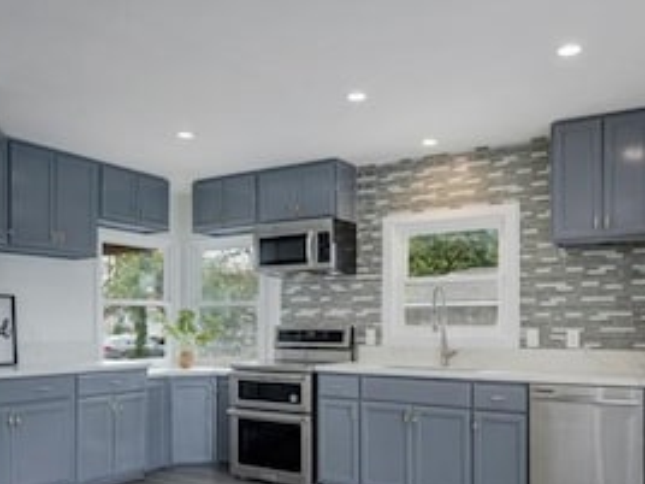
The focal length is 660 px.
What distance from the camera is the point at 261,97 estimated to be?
3.79 metres

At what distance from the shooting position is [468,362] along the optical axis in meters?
4.65

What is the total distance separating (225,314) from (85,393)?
69.7 inches

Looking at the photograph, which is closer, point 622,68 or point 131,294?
point 622,68

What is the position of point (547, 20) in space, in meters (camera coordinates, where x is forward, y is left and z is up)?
(2.88, -0.94, 0.90)

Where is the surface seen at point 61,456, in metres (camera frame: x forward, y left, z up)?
(4.19, 1.74, -1.43)

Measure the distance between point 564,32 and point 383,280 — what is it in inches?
99.8

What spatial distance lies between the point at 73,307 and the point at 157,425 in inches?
46.4

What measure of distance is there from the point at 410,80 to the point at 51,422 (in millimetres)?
3072

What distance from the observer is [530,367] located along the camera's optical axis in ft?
14.5

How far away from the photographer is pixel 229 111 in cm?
404

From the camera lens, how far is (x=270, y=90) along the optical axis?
12.1 ft

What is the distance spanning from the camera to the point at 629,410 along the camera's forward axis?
3.52 metres

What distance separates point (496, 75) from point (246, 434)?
3.08m

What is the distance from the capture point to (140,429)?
4.83m

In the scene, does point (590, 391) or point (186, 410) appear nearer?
point (590, 391)

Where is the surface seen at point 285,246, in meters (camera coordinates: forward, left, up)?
(5.19, 0.30, -0.06)

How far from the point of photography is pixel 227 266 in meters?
6.01

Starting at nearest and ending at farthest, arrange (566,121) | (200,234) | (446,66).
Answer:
(446,66), (566,121), (200,234)

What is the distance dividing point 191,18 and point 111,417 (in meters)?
2.96

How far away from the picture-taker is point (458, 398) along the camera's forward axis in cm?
404

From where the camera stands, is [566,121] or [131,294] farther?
[131,294]

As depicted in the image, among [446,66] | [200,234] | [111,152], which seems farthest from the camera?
[200,234]
